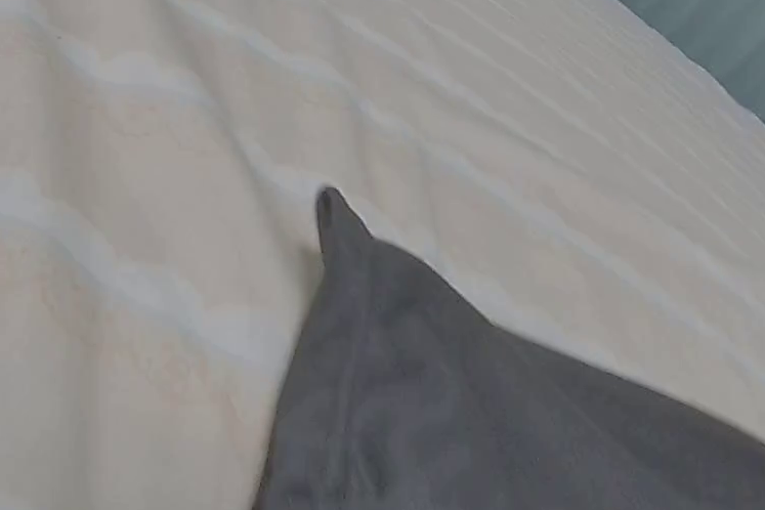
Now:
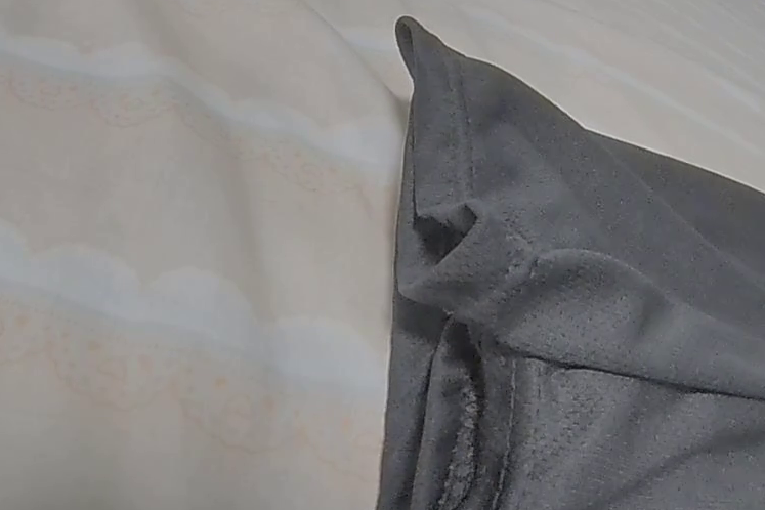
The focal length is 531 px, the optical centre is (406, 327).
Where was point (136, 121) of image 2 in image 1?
[1, 279]
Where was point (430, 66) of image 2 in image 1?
[346, 241]
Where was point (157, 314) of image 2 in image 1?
out of view
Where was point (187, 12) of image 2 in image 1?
[107, 128]
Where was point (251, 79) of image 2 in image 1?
[145, 234]
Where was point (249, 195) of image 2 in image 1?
[96, 398]
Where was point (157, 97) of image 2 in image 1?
[31, 250]
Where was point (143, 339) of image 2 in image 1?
out of view
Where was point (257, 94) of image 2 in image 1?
[145, 256]
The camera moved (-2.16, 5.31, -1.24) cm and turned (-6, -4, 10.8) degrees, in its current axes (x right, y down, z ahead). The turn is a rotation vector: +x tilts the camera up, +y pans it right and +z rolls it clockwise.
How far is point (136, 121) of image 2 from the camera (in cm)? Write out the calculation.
In image 1: (1, 279)
Lens distortion: too large to triangulate
Depth ~ 13.6 cm
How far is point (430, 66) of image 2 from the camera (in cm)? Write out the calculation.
In image 1: (346, 241)
Lens distortion: too large to triangulate
Depth ~ 16.7 cm
